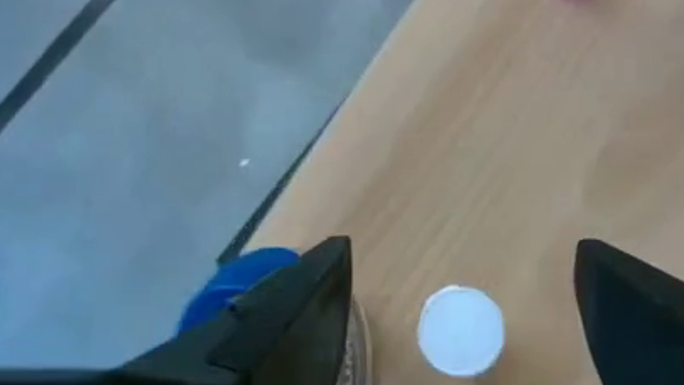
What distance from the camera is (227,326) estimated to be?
71 millimetres

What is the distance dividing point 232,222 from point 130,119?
1.403 feet

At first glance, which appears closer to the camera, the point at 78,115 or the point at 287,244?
the point at 287,244

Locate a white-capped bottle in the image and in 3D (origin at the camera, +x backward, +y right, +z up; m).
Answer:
(458, 330), at (-0.162, 0.035, -0.041)

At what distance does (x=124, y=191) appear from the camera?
4.827ft

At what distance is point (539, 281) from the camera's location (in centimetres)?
21.6

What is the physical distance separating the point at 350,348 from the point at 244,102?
1317 millimetres

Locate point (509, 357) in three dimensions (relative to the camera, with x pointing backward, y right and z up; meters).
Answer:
(-0.211, 0.066, -0.065)

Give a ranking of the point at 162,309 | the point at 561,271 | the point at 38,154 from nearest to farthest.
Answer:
the point at 561,271
the point at 162,309
the point at 38,154

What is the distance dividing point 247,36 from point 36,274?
79.4cm

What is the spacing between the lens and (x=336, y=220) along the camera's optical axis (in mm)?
247

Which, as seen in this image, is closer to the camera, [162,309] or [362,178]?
[362,178]

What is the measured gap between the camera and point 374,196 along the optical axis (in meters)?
0.246

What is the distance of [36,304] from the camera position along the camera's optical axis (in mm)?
1447

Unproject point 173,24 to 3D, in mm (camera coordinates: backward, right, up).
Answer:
(-1590, -465, 471)

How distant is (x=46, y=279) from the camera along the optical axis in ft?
4.788

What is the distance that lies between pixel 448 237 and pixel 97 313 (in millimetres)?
1345

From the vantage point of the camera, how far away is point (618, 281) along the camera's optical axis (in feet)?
0.273
